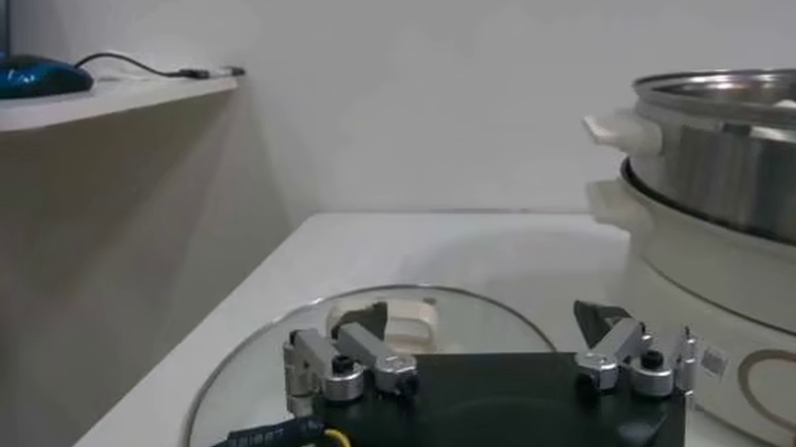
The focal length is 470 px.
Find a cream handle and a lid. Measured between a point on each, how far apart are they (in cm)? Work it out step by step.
Cream handle: pixel (622, 131), depth ≈ 32.7 cm
Lid: pixel (247, 373), depth ≈ 38.3 cm
Difference across the image ≈ 34.7 cm
Depth difference = 38.3 − 32.7 = 5.6 cm
Distance = √(difference across the image² + depth difference²) = √(34.7² + 5.6²) = 35.1 cm
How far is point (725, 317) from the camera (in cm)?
29.5
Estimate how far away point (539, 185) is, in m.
0.694
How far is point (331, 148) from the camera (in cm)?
70.6
